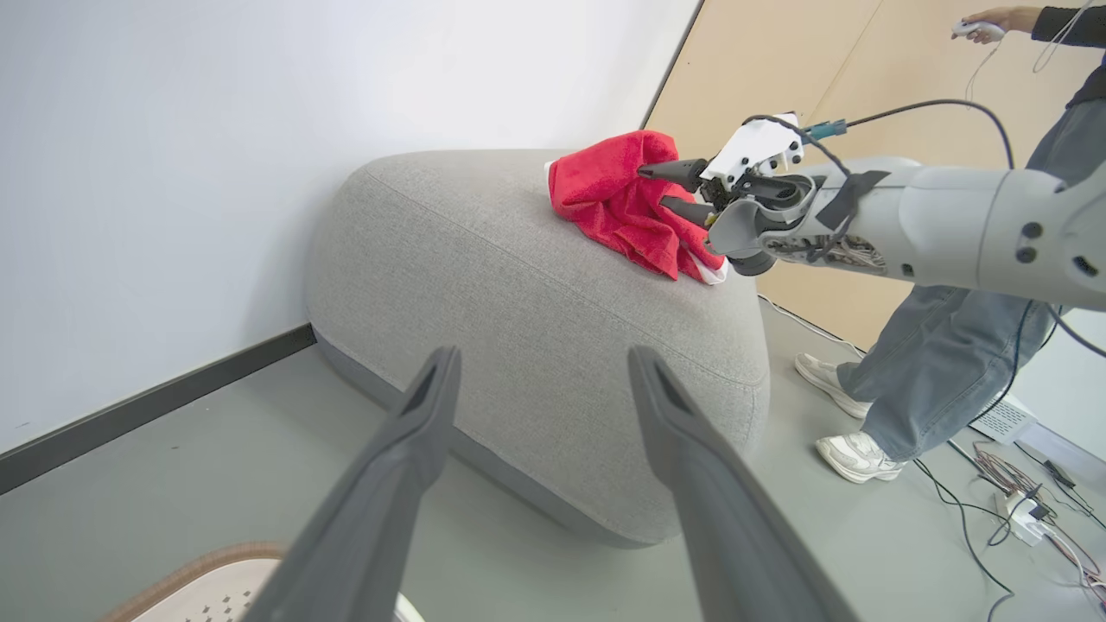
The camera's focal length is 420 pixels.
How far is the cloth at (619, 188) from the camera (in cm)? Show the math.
Physical size ≈ 14.9 cm
Edges: (599, 142), (655, 272)
Size in pixels = √((655 − 599)² + (272 − 142)²) = 142 px
Depth = focal length × physical size / size in pixels = 420 × 14.9 / 142 = 44.1 cm
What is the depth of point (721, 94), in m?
1.530
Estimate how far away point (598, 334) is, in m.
0.409
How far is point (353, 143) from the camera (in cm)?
52.0
